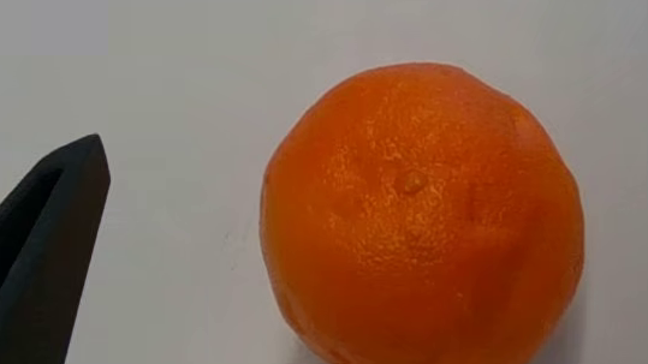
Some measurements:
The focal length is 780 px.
How far is the point at (303, 269) located from the orange at (423, 228)? Answer in a sentence. Answer: The direct distance between the point at (303, 269) and the orange at (423, 228) works out to 2.6 cm.
I'd like to know the distance between the point at (17, 174) and the point at (493, 138). Answer in a sentence. Answer: distance from the point at (17, 174) to the point at (493, 138) is roughly 16.7 cm
Pick the nearer of the orange at (423, 228) and the point at (176, 84). Answer in a sentence. Answer: The nearer to the camera, of the orange at (423, 228) and the point at (176, 84), is the orange at (423, 228).
Please tell me the depth of the point at (516, 231) as seen from the camera. Answer in a sentence. Answer: The estimated depth of the point at (516, 231) from the camera is 14.9 cm.
I'd like the distance from the camera to the point at (183, 137). Answer in a sentence. Answer: Looking through the camera, the point at (183, 137) is about 24.9 cm away.
What depth does the camera see the point at (241, 177) at? Answer in a sentence. Answer: The range from the camera to the point at (241, 177) is 24.0 cm.
What depth does the camera see the point at (493, 138) at? Answer in a sentence. Answer: From where the picture was taken, the point at (493, 138) is about 15.5 cm away.
